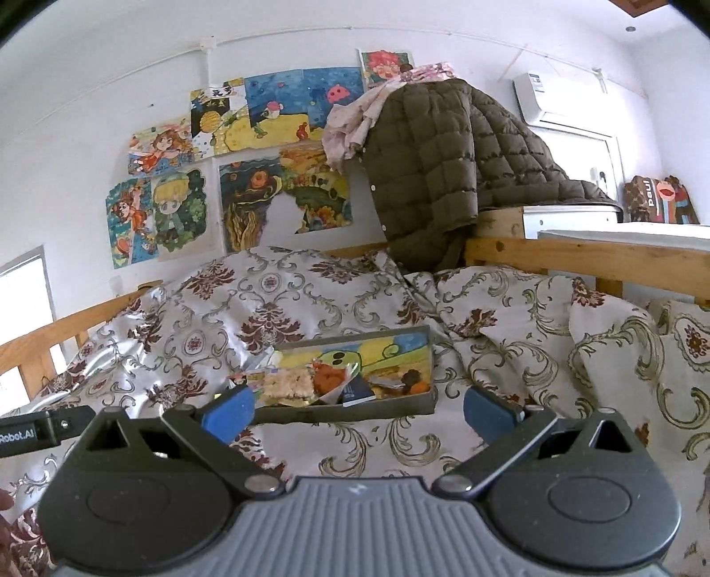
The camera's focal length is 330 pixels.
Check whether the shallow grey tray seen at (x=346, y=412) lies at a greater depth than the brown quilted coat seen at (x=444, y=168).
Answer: No
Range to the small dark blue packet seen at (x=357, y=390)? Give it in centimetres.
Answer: The depth is 45.7 centimetres.
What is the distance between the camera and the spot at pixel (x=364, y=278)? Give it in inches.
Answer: 36.0 inches.
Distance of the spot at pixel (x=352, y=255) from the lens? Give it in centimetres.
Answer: That's 128.2 centimetres.
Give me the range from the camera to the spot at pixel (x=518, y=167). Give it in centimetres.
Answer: 82.0 centimetres from the camera.
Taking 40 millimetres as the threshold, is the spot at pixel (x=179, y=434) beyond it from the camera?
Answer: Yes
